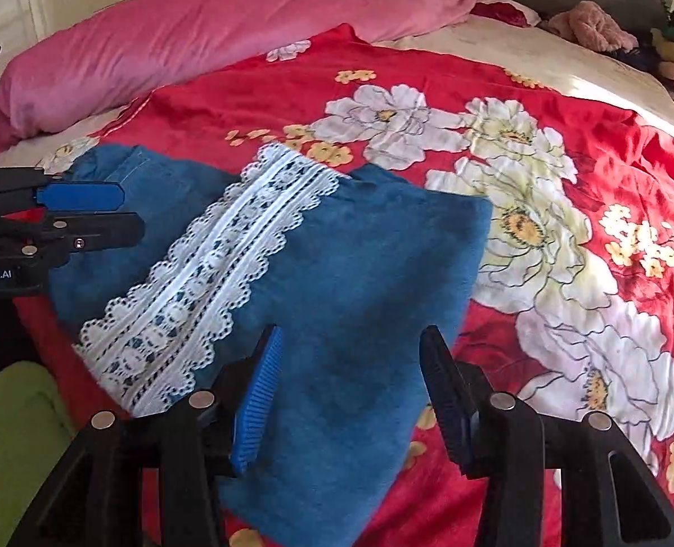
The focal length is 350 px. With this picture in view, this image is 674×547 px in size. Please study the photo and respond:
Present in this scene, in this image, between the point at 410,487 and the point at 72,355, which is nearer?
the point at 410,487

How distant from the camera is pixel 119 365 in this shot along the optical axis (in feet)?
0.50

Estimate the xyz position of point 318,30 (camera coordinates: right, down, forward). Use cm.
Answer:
(-4.2, -47.4, 55.7)

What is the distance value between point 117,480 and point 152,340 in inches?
5.06

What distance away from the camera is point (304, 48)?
1.813 feet

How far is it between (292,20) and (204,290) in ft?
1.94

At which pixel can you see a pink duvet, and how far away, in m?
(219, 24), 0.470 m

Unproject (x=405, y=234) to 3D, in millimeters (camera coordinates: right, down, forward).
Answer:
(42, -24, 205)

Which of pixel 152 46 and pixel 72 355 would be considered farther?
pixel 152 46

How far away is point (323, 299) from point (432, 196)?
10.5 cm

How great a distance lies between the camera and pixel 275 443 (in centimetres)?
14.4

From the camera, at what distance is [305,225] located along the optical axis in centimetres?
21.1

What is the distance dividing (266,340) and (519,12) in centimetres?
177.3

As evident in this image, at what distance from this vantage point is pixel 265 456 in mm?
141

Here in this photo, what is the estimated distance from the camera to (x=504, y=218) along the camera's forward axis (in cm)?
24.5

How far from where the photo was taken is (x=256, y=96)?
383 mm

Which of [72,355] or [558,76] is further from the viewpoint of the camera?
[558,76]

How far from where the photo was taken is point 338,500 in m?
0.13
